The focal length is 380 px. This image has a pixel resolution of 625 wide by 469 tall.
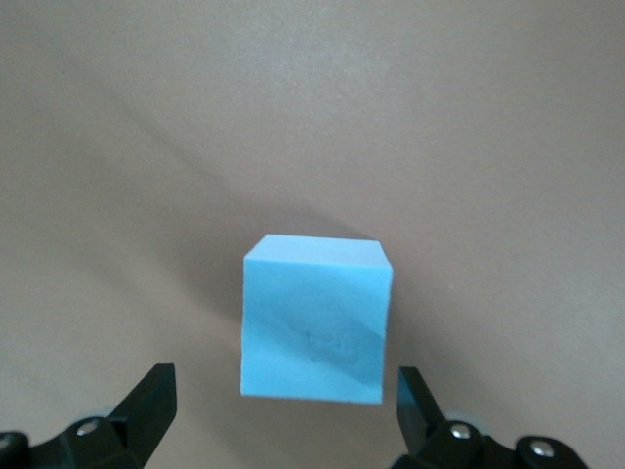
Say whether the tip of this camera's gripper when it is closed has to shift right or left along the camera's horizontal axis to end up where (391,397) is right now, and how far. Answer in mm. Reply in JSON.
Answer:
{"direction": "right", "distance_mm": 55}

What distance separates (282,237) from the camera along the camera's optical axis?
20.0cm

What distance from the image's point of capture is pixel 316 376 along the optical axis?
0.510ft

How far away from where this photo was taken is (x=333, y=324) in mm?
152

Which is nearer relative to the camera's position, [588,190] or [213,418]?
[588,190]

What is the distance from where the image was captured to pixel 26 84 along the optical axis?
0.651ft

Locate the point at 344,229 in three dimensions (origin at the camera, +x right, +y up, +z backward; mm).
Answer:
(16, 4, -205)

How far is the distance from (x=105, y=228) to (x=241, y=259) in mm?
78

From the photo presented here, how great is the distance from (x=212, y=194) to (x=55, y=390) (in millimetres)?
157

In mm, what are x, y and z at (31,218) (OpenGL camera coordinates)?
(-159, 10, -210)

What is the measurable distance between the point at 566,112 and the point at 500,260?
83 mm

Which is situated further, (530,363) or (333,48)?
(530,363)

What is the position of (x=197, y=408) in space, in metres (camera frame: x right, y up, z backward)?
(-0.071, -0.104, -0.226)

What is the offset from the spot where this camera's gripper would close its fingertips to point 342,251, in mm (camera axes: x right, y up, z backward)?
(23, 53, -11)

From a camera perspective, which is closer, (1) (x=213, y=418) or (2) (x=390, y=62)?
(2) (x=390, y=62)

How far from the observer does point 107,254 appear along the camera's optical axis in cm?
21.2

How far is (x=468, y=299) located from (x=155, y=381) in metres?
0.162

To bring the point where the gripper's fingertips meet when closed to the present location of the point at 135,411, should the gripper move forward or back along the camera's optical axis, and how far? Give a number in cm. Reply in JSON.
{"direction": "back", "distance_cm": 4.7}

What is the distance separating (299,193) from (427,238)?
73 mm

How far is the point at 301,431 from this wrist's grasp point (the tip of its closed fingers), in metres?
0.085

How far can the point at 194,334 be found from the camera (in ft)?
0.717

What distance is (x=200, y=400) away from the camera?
22.5cm

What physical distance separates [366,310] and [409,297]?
67 mm

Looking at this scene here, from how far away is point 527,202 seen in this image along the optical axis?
200 millimetres

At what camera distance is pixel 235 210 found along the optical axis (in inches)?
8.10
